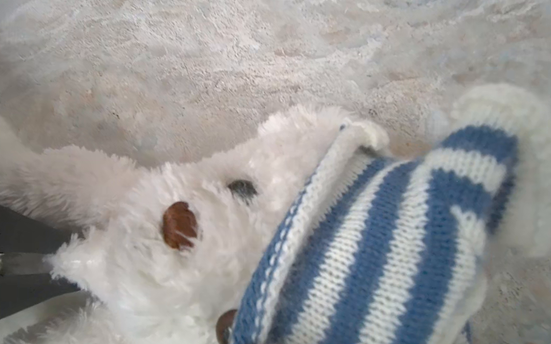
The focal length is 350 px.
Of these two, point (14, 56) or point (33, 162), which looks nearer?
point (33, 162)

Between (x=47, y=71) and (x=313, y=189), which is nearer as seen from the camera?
(x=313, y=189)

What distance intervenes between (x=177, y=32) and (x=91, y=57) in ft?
0.287

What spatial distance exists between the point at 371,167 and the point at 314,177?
0.028m

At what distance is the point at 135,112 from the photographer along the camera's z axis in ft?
0.950

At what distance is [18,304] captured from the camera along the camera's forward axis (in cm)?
13.2

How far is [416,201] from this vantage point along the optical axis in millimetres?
116

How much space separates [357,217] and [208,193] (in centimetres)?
4.9

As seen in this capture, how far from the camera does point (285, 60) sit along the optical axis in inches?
11.31

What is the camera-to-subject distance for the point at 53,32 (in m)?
0.327

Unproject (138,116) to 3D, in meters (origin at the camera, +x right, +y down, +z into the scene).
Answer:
(-0.120, -0.044, 0.288)

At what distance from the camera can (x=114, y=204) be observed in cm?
16.0

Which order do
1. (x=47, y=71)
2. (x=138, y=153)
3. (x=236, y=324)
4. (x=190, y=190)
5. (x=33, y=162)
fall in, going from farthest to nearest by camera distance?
1. (x=47, y=71)
2. (x=138, y=153)
3. (x=33, y=162)
4. (x=190, y=190)
5. (x=236, y=324)

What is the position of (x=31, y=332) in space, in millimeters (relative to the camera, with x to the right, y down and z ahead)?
(-114, 70, 150)

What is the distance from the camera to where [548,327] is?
21.9cm

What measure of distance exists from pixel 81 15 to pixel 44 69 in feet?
0.206

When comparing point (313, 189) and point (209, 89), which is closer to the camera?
point (313, 189)

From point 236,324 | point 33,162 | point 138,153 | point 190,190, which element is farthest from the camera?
point 138,153

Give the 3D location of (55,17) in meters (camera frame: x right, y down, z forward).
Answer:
(-0.228, -0.149, 0.333)

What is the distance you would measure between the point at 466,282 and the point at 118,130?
26.7 centimetres

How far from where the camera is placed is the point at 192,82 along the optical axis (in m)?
0.291

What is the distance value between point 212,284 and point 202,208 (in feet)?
0.076

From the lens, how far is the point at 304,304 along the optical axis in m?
0.102
